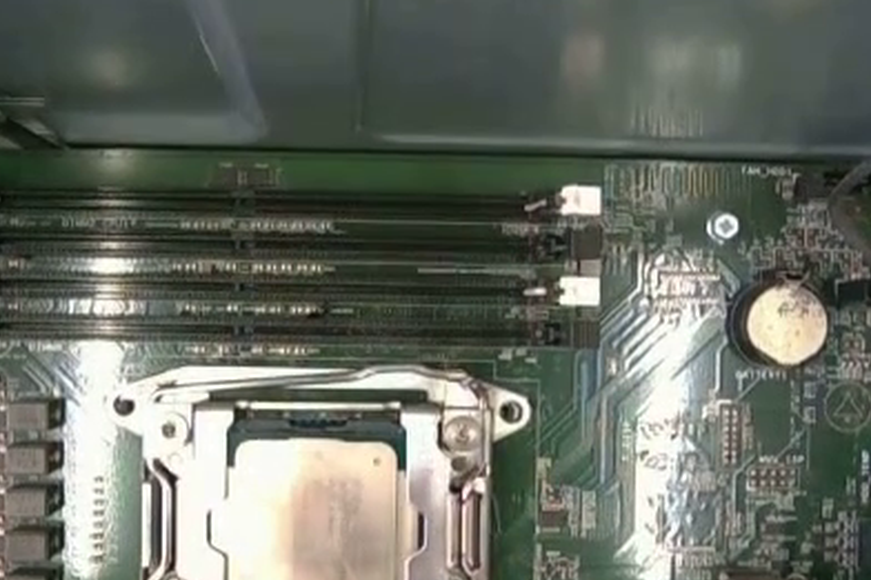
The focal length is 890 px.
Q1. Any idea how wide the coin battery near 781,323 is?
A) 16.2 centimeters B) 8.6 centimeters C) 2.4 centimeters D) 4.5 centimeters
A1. C

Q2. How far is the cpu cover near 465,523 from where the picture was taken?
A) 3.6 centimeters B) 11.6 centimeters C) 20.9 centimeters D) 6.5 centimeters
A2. C

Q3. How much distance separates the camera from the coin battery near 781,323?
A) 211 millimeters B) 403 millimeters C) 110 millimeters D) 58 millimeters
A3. A

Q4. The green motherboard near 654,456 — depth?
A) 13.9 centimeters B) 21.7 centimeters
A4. B

